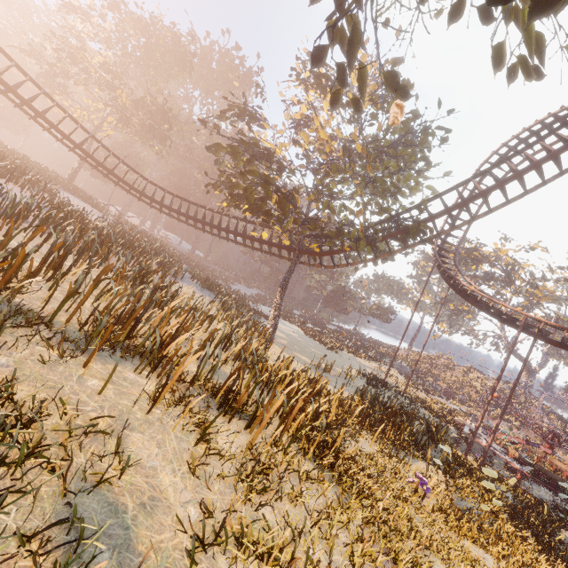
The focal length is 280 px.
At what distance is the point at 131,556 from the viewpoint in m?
2.60

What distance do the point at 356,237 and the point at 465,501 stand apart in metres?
12.3

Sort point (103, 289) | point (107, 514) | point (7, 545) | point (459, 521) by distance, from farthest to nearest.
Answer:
1. point (459, 521)
2. point (103, 289)
3. point (107, 514)
4. point (7, 545)

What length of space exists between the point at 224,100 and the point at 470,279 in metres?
58.9

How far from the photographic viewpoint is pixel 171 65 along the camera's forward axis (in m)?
38.2

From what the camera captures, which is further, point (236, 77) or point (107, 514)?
point (236, 77)

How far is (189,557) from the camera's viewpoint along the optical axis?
9.04ft

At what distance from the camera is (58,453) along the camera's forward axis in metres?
2.90

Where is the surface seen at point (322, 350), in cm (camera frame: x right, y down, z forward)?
(405, 694, 2983)

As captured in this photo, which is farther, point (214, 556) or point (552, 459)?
point (552, 459)

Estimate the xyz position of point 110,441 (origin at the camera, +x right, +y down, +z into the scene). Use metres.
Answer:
(-2.27, 2.06, 3.71)

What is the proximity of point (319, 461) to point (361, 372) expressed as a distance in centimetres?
2249

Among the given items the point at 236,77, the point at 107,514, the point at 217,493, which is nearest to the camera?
the point at 107,514

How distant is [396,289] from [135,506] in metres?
81.9

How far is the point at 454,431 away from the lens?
71.8 ft

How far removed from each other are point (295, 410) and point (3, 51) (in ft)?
83.6

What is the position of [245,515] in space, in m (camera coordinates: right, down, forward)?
(-0.52, 3.11, 3.82)

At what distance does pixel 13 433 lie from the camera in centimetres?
301

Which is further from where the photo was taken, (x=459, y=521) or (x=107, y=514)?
(x=459, y=521)

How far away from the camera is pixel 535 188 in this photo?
49.4 ft

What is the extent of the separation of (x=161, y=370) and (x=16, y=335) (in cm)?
244

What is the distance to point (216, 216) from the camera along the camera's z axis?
57.3 m

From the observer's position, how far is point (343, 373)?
78.6 feet
